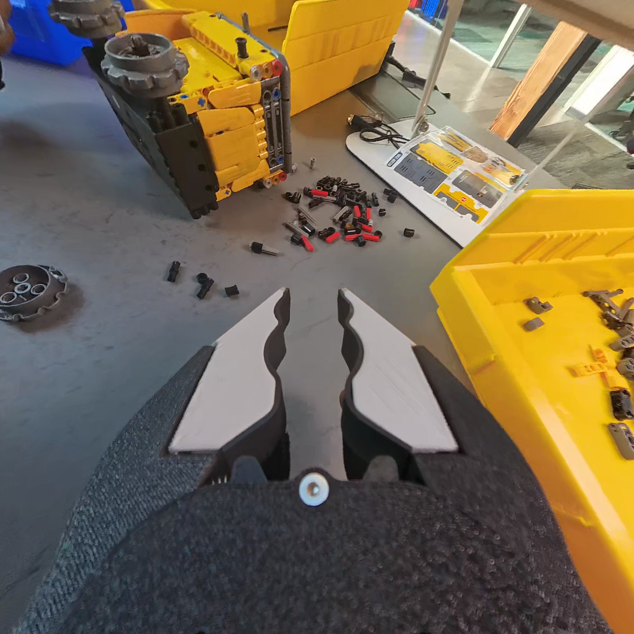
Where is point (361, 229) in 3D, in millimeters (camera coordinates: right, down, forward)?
(42, -82, 250)

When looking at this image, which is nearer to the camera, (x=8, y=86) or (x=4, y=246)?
(x=4, y=246)

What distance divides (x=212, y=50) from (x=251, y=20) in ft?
1.133

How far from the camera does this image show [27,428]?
0.440 feet

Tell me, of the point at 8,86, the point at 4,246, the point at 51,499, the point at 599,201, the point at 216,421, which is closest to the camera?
the point at 216,421

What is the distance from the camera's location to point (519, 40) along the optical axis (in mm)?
3336

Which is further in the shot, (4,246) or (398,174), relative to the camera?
(398,174)

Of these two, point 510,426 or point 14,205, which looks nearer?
point 510,426

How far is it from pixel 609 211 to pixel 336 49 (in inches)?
12.90

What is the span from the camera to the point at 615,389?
7.96 inches

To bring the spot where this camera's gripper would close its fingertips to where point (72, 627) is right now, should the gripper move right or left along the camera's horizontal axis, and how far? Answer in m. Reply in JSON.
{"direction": "left", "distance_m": 0.034}

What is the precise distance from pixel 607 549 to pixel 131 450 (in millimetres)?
179

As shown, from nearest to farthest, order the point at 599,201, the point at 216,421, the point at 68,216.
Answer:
the point at 216,421 → the point at 599,201 → the point at 68,216

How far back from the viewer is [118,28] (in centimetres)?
16.3

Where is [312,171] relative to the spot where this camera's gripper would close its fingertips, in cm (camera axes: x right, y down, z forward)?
(-0.5, -14.1, 13.0)

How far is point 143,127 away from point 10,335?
14.7cm

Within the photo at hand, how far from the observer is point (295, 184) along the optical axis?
267mm

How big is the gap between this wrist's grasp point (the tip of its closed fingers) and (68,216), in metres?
0.202

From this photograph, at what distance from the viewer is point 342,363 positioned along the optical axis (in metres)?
0.182

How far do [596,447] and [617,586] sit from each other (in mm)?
101

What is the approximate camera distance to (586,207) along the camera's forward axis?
154mm

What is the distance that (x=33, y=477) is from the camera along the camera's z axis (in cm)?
12.6

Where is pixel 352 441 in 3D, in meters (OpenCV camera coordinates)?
(0.010, 0.036, 0.076)

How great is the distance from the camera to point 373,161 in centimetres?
30.6

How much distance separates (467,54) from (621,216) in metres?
4.294

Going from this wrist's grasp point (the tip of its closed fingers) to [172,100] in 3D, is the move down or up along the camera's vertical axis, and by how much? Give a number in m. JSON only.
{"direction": "up", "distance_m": 0.115}

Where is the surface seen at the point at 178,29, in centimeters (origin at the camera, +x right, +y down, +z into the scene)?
(-10.6, -22.0, 20.3)
